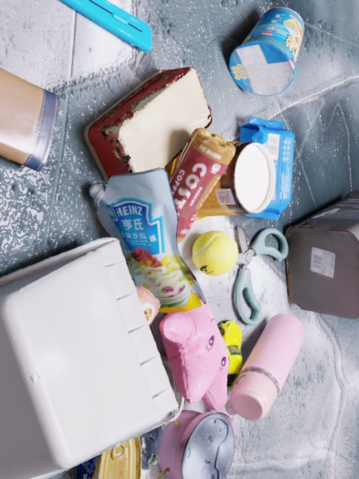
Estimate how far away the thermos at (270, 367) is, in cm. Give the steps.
Edges: (294, 316), (242, 417)
True size across the line of sight ≈ 17.8 cm
Apparent size = √((294 - 242)² + (417 - 316)²) = 114 px
Focal length ≈ 610 px
Distance = focal length × true size / apparent size = 610 × 17.8 / 114 = 95.2 cm
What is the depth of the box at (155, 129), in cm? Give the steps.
Edges: (97, 166), (201, 86)
True size across the line of sight ≈ 16.2 cm
Apparent size = √((201 - 97)² + (166 - 86)²) = 131 px
Distance = focal length × true size / apparent size = 610 × 16.2 / 131 = 75.4 cm
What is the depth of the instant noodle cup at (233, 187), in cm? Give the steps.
Edges: (259, 143), (219, 215)
True size across the line of sight ≈ 11.2 cm
Apparent size = √((259 - 219)² + (215 - 143)²) = 82 px
Distance = focal length × true size / apparent size = 610 × 11.2 / 82 = 83.3 cm
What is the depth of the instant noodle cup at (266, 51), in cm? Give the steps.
Edges: (270, 8), (270, 96)
True size across the line of sight ≈ 13.1 cm
Apparent size = 96 - 8 = 88 px
Distance = focal length × true size / apparent size = 610 × 13.1 / 88 = 90.8 cm
